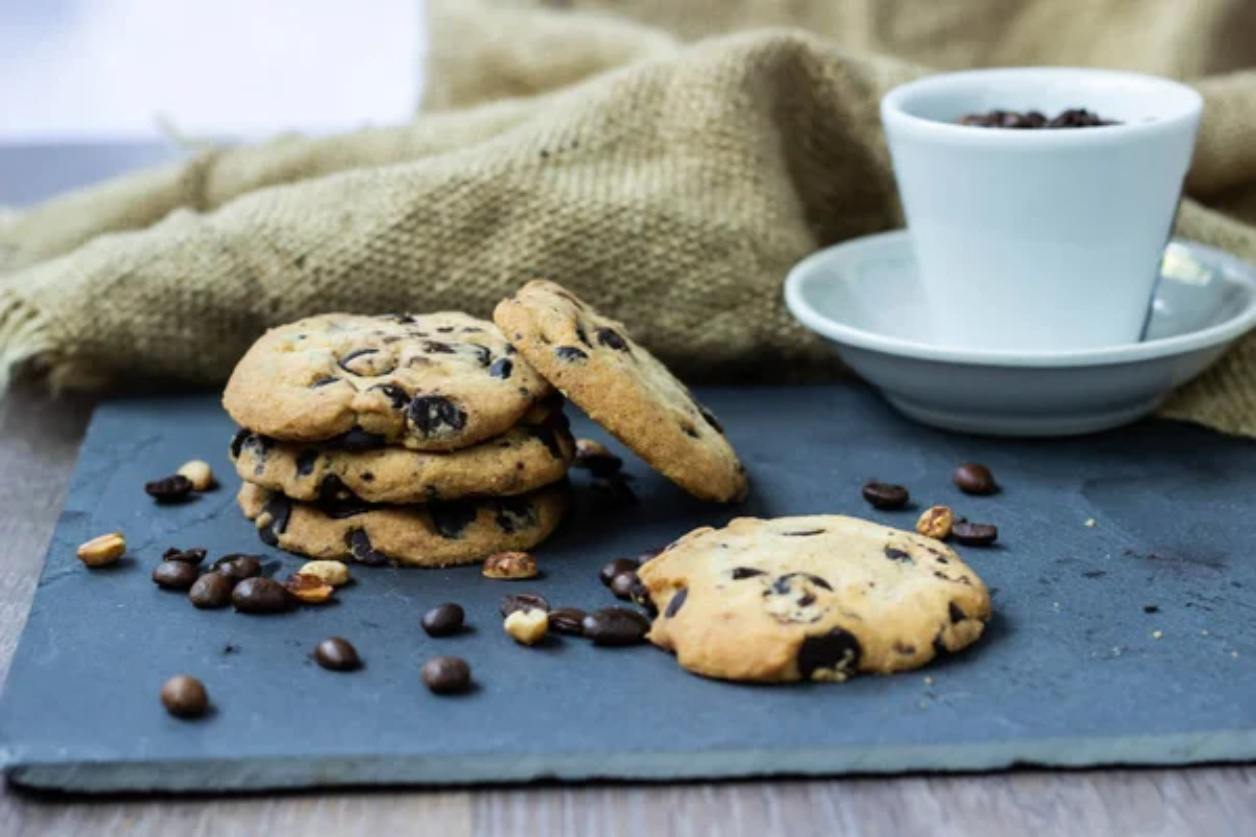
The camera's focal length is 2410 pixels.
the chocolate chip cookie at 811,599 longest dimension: 6.3 cm.
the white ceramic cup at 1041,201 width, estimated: 6.9 cm.
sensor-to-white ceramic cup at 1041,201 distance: 53.4 cm.
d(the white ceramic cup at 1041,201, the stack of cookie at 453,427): 14.5 cm.
